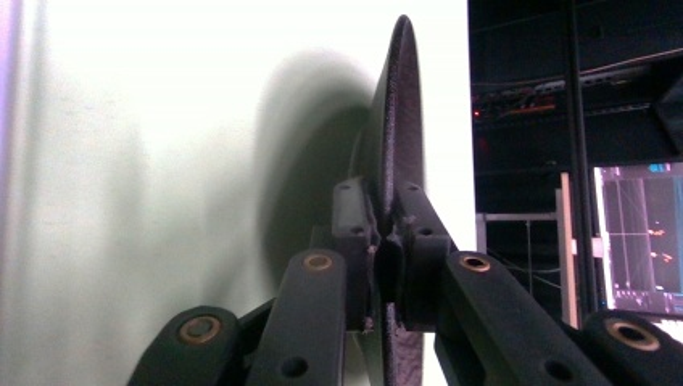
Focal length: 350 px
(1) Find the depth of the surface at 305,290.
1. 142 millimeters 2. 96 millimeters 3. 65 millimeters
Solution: 3
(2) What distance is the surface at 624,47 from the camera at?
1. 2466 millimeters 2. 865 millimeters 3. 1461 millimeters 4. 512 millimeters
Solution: 3
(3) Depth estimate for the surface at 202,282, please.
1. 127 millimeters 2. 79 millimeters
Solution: 1
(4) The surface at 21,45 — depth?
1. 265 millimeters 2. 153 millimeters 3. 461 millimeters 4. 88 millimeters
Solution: 4
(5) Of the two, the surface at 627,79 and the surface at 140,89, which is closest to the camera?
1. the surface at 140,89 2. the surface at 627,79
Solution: 1
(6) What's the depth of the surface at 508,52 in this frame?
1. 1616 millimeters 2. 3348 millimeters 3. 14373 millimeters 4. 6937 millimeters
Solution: 1
